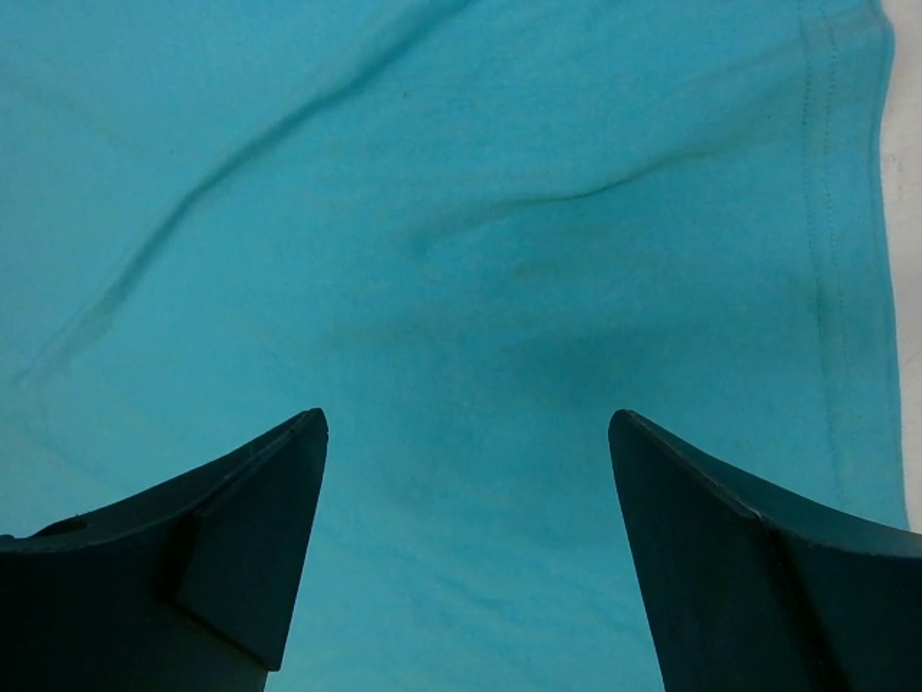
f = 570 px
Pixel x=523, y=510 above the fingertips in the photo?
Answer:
No.
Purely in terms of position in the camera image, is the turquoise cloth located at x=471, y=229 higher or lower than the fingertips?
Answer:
Higher.
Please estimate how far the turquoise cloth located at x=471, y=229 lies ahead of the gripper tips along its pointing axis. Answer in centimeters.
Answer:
8.7 centimeters.
